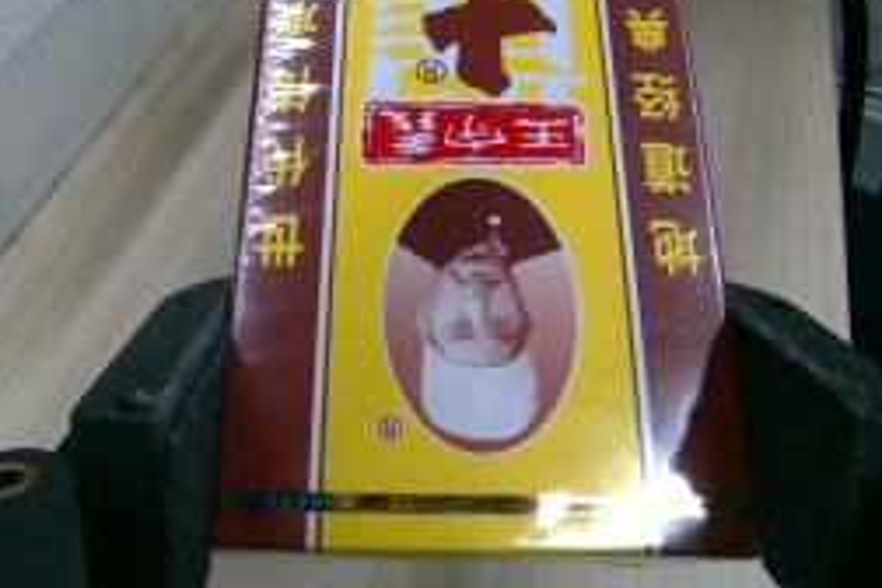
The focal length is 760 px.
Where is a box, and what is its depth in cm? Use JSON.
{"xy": [481, 397], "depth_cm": 8.4}
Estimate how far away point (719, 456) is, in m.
0.082
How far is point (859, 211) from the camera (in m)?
0.318
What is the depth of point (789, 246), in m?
0.230
